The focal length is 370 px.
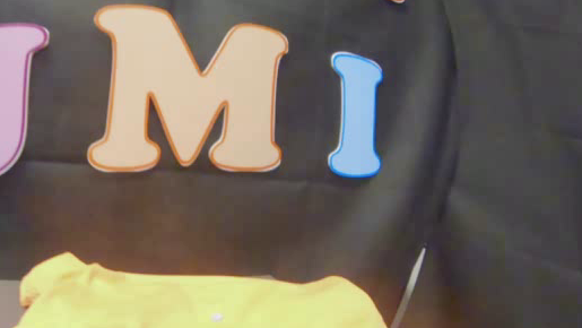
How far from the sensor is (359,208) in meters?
0.809

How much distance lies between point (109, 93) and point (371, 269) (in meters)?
0.715

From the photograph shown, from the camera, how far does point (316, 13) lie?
2.368ft

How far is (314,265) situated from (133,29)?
61.0cm

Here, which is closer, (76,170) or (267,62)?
(76,170)

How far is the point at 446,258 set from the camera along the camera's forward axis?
0.990m

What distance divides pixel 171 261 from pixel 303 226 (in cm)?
27.2

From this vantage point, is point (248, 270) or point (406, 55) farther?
point (406, 55)

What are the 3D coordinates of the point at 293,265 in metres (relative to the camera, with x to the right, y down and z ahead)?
(0.012, 0.228, 0.723)

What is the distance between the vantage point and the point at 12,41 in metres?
0.414

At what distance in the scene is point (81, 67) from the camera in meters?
0.474

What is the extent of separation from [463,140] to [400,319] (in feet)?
2.093

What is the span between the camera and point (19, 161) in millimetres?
446

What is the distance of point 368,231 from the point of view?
83.0cm

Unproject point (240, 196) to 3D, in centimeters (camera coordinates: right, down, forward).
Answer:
(-8.8, 6.4, 64.0)

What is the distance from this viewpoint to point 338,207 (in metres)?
0.772

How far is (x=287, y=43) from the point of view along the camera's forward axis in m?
0.671

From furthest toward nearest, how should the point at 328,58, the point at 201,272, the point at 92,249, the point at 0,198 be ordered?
the point at 328,58, the point at 201,272, the point at 92,249, the point at 0,198

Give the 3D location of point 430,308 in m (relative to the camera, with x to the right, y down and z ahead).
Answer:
(0.458, 0.451, 0.994)

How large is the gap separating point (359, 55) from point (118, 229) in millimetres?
642

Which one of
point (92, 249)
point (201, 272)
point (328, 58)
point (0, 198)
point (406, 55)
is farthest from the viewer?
point (406, 55)

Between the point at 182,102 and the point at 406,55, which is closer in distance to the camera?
the point at 182,102

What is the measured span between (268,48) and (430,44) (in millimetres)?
585
